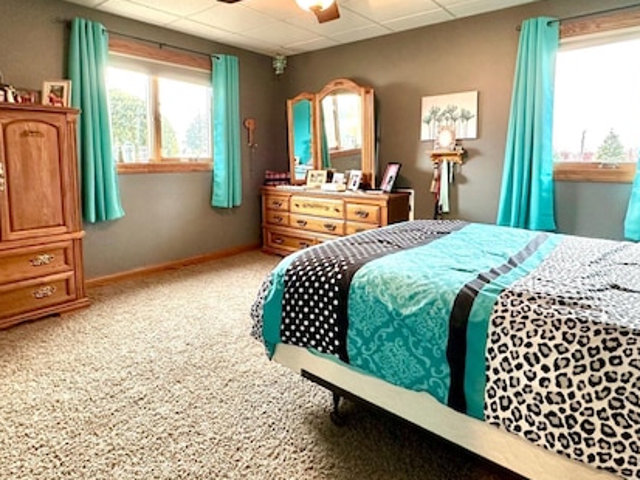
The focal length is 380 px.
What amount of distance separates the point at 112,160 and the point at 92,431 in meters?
2.42

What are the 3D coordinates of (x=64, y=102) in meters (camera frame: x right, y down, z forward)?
(-2.12, -1.14, 2.89)

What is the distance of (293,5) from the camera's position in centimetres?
300

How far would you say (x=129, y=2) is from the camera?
2.91m

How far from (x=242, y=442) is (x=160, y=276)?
2.56 m

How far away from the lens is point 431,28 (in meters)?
3.58

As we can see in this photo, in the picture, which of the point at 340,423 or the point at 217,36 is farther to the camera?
the point at 217,36

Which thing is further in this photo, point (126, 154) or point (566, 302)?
point (126, 154)

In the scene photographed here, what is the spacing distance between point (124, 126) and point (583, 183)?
4.17 metres

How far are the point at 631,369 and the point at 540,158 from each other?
2.47 metres

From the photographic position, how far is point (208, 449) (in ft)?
5.47

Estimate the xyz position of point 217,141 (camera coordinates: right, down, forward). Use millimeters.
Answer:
(-1187, -1153, 4153)

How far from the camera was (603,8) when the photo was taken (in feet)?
9.08

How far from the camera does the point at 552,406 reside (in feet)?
3.95

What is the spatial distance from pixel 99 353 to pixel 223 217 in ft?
7.81

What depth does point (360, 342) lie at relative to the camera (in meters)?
1.59

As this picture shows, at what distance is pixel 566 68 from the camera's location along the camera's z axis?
3.04 meters

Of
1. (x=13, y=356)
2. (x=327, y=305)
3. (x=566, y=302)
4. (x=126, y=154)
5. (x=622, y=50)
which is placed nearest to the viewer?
(x=566, y=302)

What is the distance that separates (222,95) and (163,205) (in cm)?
139

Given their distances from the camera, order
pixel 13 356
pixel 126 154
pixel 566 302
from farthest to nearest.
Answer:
pixel 126 154 → pixel 13 356 → pixel 566 302

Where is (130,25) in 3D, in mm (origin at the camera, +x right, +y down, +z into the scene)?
(-1837, -2086, 3326)

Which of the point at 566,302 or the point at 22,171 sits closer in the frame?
the point at 566,302

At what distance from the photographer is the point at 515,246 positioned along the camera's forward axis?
2.10m
